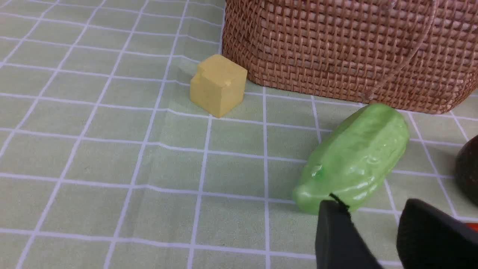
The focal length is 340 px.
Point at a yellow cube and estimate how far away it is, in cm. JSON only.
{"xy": [218, 81], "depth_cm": 27.0}
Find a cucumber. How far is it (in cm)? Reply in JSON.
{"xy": [354, 159], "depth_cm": 22.0}
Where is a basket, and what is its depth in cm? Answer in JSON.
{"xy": [364, 50], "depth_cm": 29.1}
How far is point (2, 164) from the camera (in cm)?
23.2
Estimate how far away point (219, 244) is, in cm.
21.4
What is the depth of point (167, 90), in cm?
30.7
